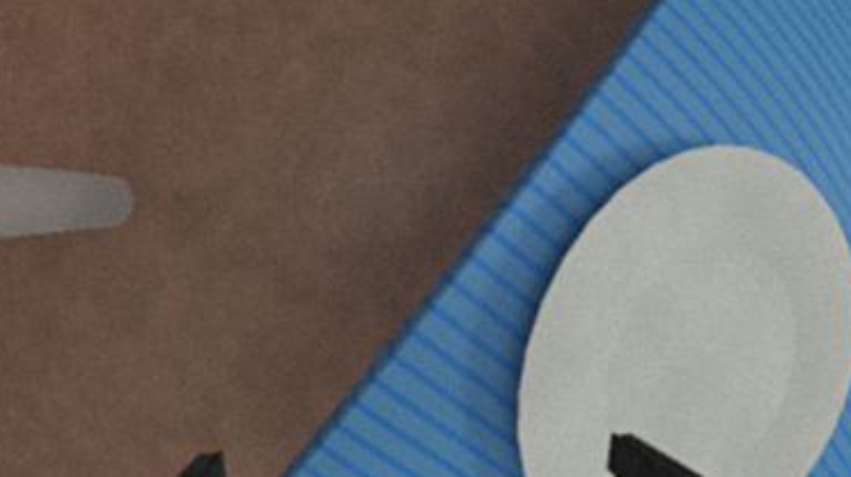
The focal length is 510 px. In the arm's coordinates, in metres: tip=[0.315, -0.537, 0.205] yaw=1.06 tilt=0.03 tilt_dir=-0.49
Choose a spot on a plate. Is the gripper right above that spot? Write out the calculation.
Plate: pixel (689, 345)
Going straight down, the gripper lands at: (397, 348)
Error right in the image: about 0.163 m
Error up in the image: about -0.006 m
Image right, in the arm's axes = (cos(yaw), sin(yaw)) = (cos(1.06), sin(1.06)) = (0.489, 0.872)
Image up, in the arm's axes = (-sin(yaw), cos(yaw)) = (-0.872, 0.489)
Move = error right * image right + error up * image up = 0.163 * (0.489, 0.872) + (-0.006) * (-0.872, 0.489) = (0.085, 0.139) m
New position = tip + move = (0.315, -0.537) + (0.085, 0.139) = (0.400, -0.398) m
Length of the move = sqrt(0.085^2 + 0.139^2) = 0.163 m
Lined up (within 0.02 m)? 0.163 >= 0.02, so no
